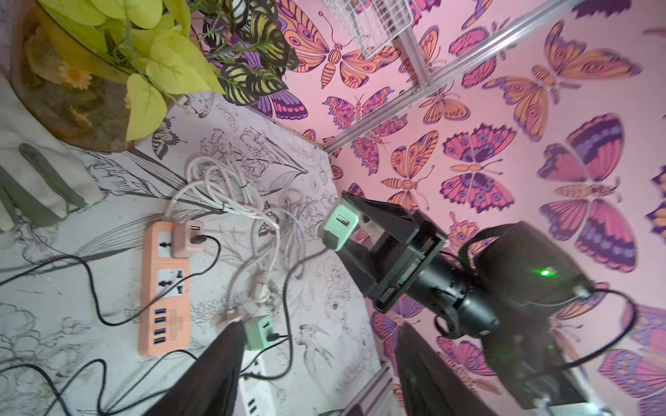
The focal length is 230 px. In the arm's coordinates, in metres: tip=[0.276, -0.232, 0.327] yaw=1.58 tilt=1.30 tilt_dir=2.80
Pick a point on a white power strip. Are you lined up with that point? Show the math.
White power strip: pixel (255, 403)
Going straight down, the gripper lands at: (93, 374)
Offset right in the picture ≈ 0.211 m
Offset up in the picture ≈ -0.026 m
Picture right, in the arm's axes = (cos(yaw), sin(yaw)) = (cos(1.58), sin(1.58)) = (-0.009, 1.000)
Picture up, in the arm's axes = (-sin(yaw), cos(yaw)) = (-1.000, -0.009)
Move = offset right × picture right + offset up × picture up = 0.211 × (-0.009, 1.000) + (-0.026) × (-1.000, -0.009) = (0.024, 0.211) m
Target = tip + move = (0.276, -0.232) + (0.024, 0.211) = (0.300, -0.021) m
Distance to move = √(0.024² + 0.211²) = 0.212 m
Lined up (within 0.02 m)? 0.212 ≥ 0.02, so no
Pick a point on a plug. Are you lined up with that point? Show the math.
Plug: pixel (188, 231)
Going straight down, the gripper lands at: (93, 374)
Offset right in the picture ≈ 0.013 m
Offset up in the picture ≈ 0.145 m
Picture right, in the arm's axes = (cos(yaw), sin(yaw)) = (cos(1.58), sin(1.58)) = (-0.009, 1.000)
Picture up, in the arm's axes = (-sin(yaw), cos(yaw)) = (-1.000, -0.009)
Move = offset right × picture right + offset up × picture up = 0.013 × (-0.009, 1.000) + 0.145 × (-1.000, -0.009) = (-0.145, 0.012) m
Target = tip + move = (0.276, -0.232) + (-0.145, 0.012) = (0.131, -0.220) m
Distance to move = √((-0.145)² + 0.012²) = 0.145 m
Lined up (within 0.02 m)? 0.145 ≥ 0.02, so no
